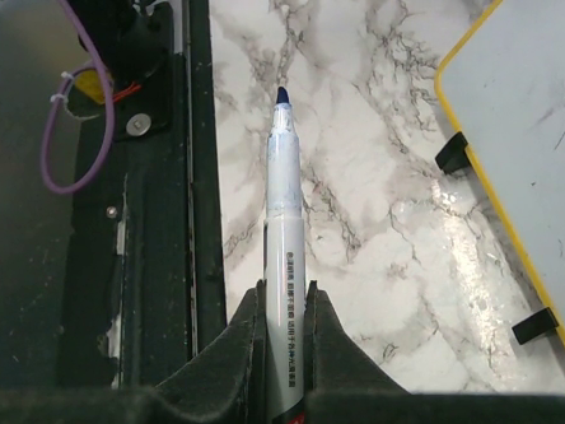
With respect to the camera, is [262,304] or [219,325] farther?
[219,325]

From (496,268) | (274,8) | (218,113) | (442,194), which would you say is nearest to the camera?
(496,268)

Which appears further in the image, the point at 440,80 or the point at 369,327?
the point at 440,80

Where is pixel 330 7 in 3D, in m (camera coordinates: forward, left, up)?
(0.539, -0.051, 0.218)

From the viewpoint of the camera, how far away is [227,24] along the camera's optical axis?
0.580m

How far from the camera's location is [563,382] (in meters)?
0.303

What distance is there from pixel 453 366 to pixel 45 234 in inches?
16.01

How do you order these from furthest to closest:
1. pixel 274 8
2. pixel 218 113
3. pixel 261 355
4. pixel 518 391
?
1. pixel 274 8
2. pixel 218 113
3. pixel 518 391
4. pixel 261 355

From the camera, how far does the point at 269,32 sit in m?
0.551

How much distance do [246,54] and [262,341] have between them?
1.593 feet

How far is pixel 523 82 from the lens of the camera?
336 mm

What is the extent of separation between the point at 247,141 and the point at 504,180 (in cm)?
24.1

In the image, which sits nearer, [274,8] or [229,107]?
[229,107]

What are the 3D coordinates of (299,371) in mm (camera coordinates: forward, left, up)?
(85, -3, -27)

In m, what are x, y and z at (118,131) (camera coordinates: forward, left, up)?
(0.543, 0.172, 0.084)

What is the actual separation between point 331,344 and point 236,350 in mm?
19

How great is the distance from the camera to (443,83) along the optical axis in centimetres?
40.0

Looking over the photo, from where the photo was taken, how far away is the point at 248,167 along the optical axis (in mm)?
471

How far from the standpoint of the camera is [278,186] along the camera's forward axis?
0.121 m

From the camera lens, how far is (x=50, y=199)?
1.752 feet

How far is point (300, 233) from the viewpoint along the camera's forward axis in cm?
12.0

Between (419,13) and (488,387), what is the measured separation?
35.8cm

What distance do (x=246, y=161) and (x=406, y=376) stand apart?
24.4 centimetres
